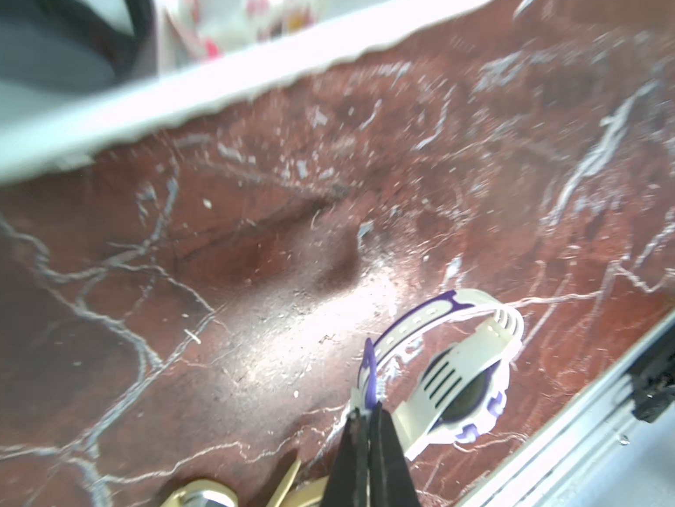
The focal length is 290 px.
### Looking at this photo, is the spot at (344, 485) farther from the camera than the spot at (62, 271)?
No.

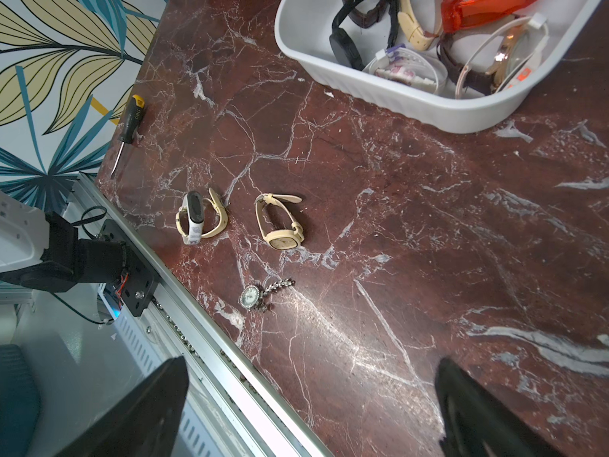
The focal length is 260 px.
### Looking at this photo, is the spot at (563, 437) farther from the camera than the spot at (455, 381)?
Yes.

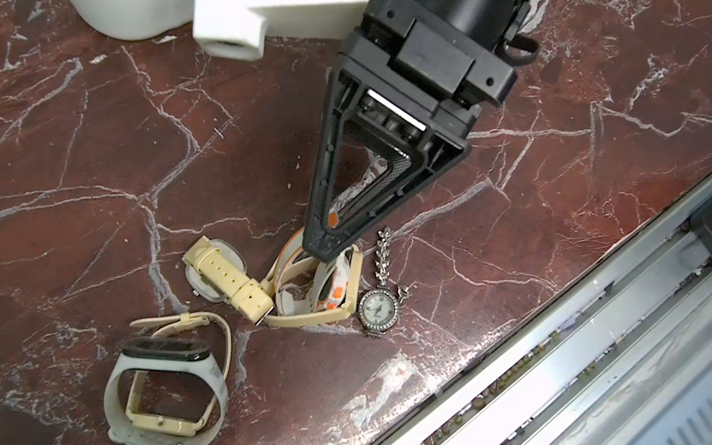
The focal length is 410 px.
### Looking at this photo, is the spot at (579, 86) farther from the camera than the spot at (258, 348)?
Yes.

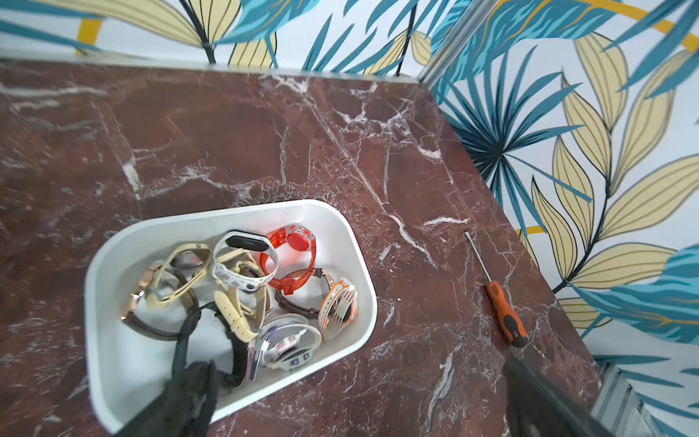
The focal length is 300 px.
### Looking at this photo, is the spot at (228, 145) farther from the camera than the spot at (71, 367)?
Yes.

